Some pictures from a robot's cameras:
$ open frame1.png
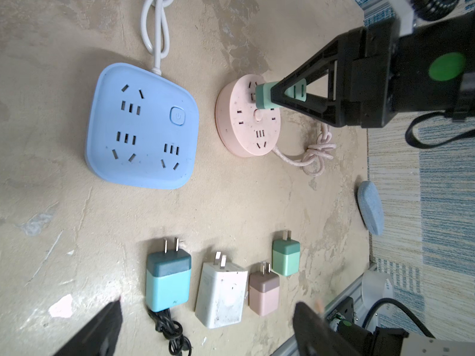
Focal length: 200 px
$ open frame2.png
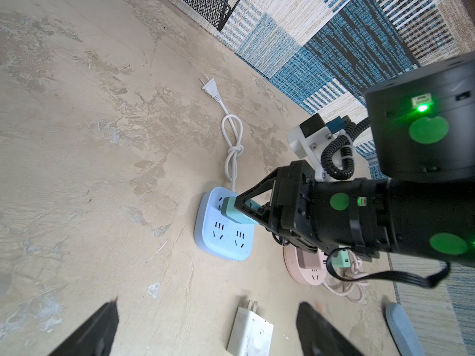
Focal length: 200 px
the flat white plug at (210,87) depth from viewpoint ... 15.0 inches
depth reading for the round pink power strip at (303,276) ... 16.9 inches
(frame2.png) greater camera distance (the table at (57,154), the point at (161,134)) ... the point at (161,134)
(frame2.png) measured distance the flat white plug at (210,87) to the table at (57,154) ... 10.7 inches
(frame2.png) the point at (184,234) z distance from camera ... 11.4 inches
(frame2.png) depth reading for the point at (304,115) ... 23.1 inches
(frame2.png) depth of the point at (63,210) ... 8.0 inches
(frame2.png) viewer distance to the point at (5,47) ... 7.6 inches
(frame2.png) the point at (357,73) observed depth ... 22.7 inches
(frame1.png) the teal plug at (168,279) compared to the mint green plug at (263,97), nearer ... the teal plug
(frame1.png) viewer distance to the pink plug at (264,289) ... 11.6 inches
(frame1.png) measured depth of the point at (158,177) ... 6.7 inches
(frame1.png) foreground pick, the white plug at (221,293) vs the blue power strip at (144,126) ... the blue power strip
